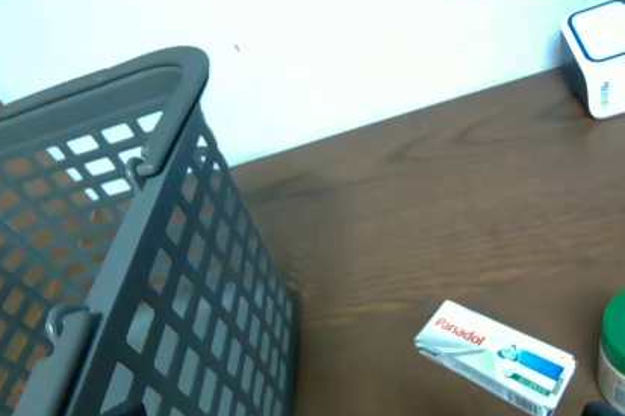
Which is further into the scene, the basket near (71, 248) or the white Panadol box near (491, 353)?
The basket is farther.
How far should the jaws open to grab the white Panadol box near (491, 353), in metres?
About 0.052 m across.
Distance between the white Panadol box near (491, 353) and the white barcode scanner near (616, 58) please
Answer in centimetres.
Roughly 37.6 cm.
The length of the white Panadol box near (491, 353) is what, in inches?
Roughly 4.8 in at its longest.
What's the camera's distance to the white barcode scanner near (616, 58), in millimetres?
Estimated at 541 mm.
